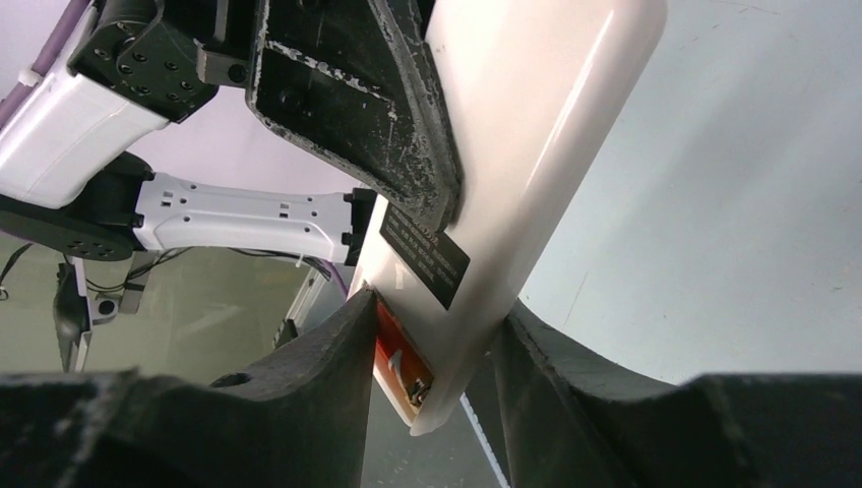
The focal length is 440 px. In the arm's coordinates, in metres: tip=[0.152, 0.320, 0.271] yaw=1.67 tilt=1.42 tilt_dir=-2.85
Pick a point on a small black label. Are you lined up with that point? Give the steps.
Small black label: pixel (432, 254)
Where the gripper would land if lowered vertically: (432, 296)
Gap right in the picture ≈ 0.030 m
Gap up in the picture ≈ -0.001 m
Picture right, in the arm's axes = (cos(yaw), sin(yaw)) = (cos(1.67), sin(1.67)) = (-0.099, 0.995)
Picture up, in the arm's axes = (-sin(yaw), cos(yaw)) = (-0.995, -0.099)
Move = gap right × picture right + gap up × picture up = 0.030 × (-0.099, 0.995) + (-0.001) × (-0.995, -0.099) = (-0.002, 0.030) m
New position = tip + move = (0.152, 0.320) + (-0.002, 0.030) = (0.150, 0.350) m
Length of the move = √((-0.002)² + 0.030²) = 0.030 m
Lined up (within 0.02 m)? 0.030 ≥ 0.02, so no
